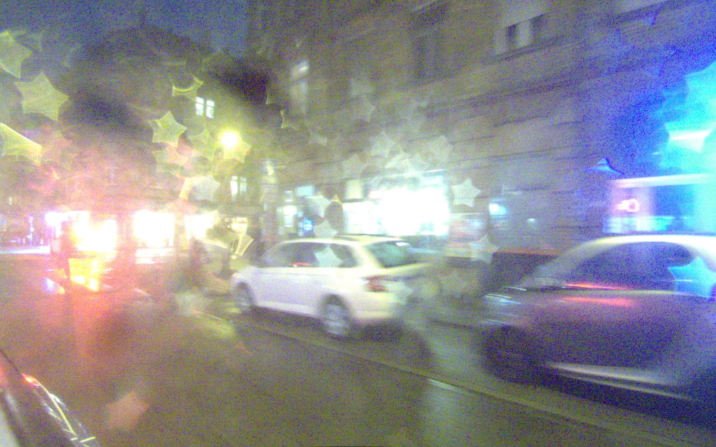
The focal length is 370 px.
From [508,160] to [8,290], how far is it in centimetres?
1247

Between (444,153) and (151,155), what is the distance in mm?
29944

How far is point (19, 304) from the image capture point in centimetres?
772

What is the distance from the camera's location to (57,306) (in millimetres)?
7620

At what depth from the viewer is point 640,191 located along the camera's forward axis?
6.95 m

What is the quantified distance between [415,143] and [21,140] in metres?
70.1

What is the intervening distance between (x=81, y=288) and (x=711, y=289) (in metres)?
12.4

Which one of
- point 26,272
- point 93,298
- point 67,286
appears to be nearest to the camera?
point 93,298

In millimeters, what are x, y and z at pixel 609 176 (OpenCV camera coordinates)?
(4870, -838, 7058)

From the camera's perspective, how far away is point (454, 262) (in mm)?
9092

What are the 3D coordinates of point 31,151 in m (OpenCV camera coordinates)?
(-44.94, -9.56, 52.01)

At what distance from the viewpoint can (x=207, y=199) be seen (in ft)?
116

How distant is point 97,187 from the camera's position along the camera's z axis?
98.6 feet

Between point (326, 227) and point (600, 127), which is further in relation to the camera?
point (326, 227)

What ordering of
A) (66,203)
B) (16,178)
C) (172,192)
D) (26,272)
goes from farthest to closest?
1. (16,178)
2. (66,203)
3. (172,192)
4. (26,272)

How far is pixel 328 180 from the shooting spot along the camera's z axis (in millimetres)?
11980

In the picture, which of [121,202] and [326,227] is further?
[121,202]

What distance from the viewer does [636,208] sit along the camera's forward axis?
6978mm

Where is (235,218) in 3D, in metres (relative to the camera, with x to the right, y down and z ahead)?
(-11.70, -0.37, 37.34)

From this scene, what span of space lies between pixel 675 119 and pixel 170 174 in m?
33.8

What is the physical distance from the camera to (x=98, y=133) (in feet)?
99.3

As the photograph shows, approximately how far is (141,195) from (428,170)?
28.9m
